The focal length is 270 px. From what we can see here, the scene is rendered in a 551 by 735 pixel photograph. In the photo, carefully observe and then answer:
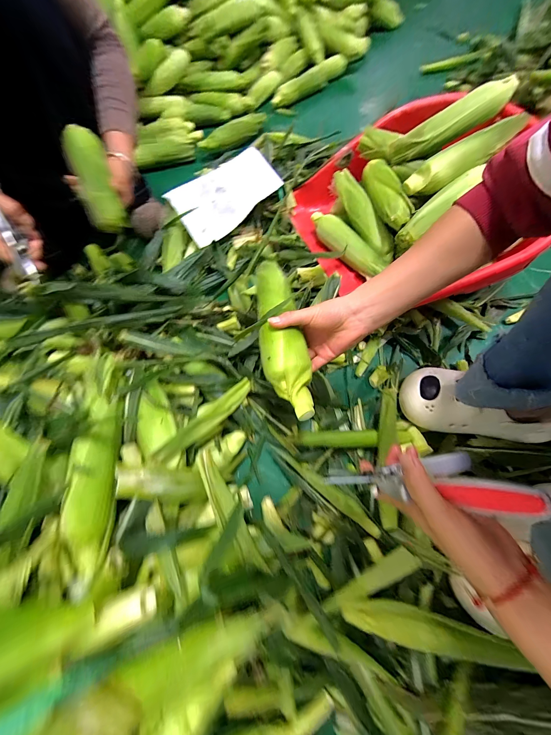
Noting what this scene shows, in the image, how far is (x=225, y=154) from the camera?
85.5cm

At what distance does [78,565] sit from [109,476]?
0.100m

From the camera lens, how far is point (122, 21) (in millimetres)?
860

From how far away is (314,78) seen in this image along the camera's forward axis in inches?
40.60

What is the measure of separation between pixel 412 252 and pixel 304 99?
1.104m

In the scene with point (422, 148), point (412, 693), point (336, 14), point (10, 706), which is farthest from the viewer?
point (336, 14)

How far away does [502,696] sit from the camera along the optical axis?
334 mm

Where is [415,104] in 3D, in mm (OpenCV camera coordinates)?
(310, -582, 599)

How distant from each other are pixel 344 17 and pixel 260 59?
0.444 m

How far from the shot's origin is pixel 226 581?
12.91 inches

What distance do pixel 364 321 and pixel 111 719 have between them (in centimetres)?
49.4

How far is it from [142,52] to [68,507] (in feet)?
4.440

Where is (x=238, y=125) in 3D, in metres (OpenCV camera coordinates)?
(-0.120, -0.792, 0.886)

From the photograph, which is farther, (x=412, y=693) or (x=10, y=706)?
(x=412, y=693)

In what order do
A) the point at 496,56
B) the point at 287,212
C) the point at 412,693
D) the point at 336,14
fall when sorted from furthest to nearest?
the point at 336,14
the point at 496,56
the point at 287,212
the point at 412,693

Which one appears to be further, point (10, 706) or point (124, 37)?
point (124, 37)

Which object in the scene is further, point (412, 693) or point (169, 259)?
point (169, 259)

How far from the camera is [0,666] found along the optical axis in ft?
0.706

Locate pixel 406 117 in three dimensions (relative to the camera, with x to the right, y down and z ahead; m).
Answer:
(0.297, -0.569, 0.615)

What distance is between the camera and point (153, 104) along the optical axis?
941 millimetres

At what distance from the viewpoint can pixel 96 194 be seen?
0.453m

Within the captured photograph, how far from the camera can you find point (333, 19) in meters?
1.090

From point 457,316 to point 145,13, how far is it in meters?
1.358
